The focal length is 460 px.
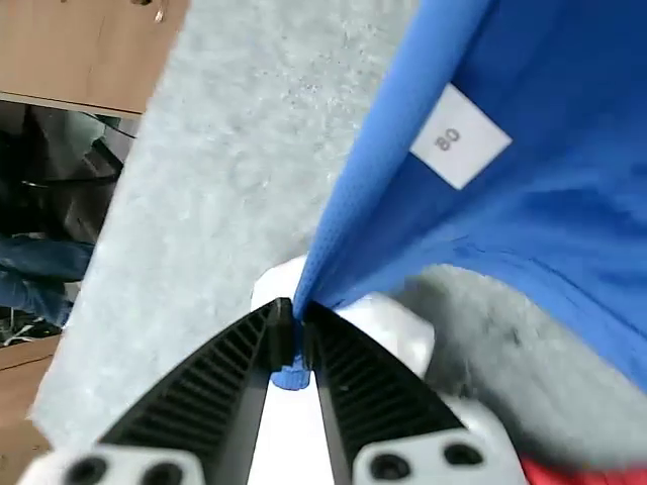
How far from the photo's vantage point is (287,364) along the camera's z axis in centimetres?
12.0

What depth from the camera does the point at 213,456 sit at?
79 mm

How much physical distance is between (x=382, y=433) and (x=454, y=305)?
0.157 meters

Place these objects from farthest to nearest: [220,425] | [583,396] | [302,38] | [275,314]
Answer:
[302,38] > [583,396] > [275,314] > [220,425]

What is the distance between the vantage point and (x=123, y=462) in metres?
0.072

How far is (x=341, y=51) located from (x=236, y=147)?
10.1 centimetres

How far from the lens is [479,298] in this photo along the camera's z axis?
219 millimetres

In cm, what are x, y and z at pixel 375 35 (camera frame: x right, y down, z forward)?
(3.3, -10.2, 23.4)

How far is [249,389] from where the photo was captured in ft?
0.324

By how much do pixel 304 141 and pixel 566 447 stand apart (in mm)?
204

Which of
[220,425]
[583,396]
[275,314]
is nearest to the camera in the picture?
[220,425]

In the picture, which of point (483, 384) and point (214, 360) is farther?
point (483, 384)

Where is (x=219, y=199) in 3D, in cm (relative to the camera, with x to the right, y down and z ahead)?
(-6.6, -2.7, 33.2)

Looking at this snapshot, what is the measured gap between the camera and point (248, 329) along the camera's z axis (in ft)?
0.385

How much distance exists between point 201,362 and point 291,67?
21.1 cm

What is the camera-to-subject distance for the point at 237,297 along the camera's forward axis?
13.25 inches

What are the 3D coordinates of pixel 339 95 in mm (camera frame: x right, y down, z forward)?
(16, -78, 255)

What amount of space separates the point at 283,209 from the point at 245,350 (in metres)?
0.191

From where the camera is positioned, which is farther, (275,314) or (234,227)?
(234,227)

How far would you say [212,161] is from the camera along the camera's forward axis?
0.330m

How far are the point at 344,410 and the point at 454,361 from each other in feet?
0.534

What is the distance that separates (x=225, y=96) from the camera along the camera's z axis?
0.308 m

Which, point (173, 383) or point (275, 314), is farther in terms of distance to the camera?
point (275, 314)
